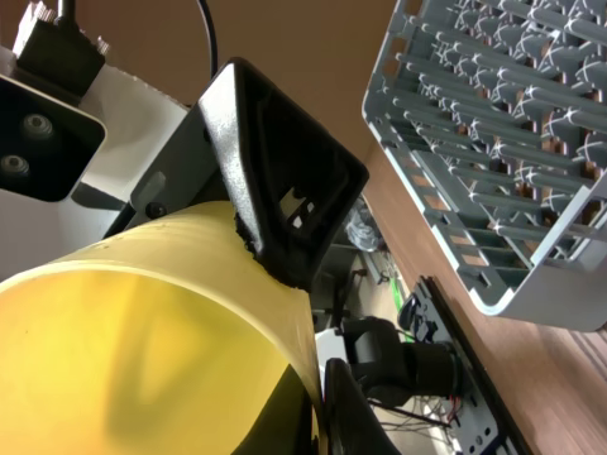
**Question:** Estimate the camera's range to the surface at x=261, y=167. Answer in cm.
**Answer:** 11 cm.

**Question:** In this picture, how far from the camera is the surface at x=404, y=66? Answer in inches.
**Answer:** 25 in.

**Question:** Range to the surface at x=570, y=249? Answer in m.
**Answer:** About 0.30 m from the camera.

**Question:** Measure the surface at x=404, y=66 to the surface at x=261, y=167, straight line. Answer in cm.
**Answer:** Somewhere around 60 cm.

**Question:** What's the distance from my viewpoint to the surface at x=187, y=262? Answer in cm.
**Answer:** I'd say 8 cm.

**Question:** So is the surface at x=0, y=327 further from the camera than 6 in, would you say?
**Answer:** no

